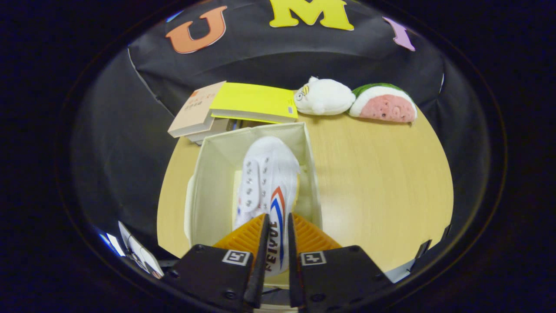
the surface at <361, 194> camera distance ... 26 cm
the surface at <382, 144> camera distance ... 32 cm
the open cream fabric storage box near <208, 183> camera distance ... 22 cm
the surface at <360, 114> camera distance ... 34 cm
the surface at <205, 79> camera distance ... 48 cm
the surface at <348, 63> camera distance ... 39 cm
